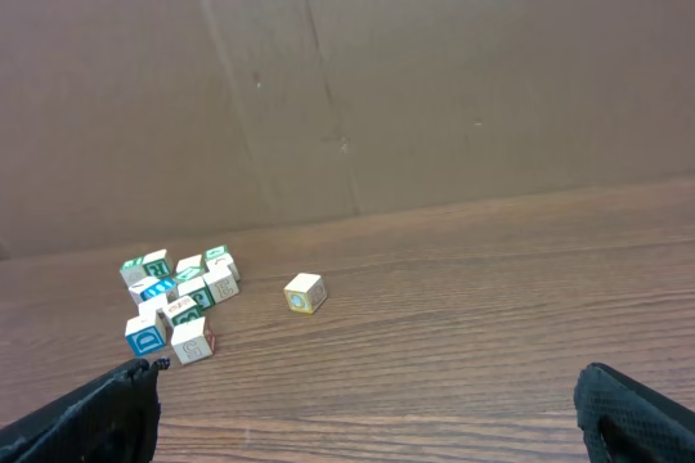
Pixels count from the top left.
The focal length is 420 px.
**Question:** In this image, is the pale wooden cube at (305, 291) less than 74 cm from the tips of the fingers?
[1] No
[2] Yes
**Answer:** [2]

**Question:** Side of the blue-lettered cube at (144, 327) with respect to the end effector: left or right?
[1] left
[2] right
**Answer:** [1]

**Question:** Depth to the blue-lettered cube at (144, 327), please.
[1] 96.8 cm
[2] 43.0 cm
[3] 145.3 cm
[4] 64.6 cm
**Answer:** [2]

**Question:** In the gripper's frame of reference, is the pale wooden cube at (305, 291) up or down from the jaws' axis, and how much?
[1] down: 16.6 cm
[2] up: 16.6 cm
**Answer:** [1]

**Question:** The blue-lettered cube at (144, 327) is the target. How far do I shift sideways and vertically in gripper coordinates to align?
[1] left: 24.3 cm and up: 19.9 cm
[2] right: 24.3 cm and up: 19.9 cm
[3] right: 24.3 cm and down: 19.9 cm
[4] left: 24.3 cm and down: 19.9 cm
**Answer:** [4]

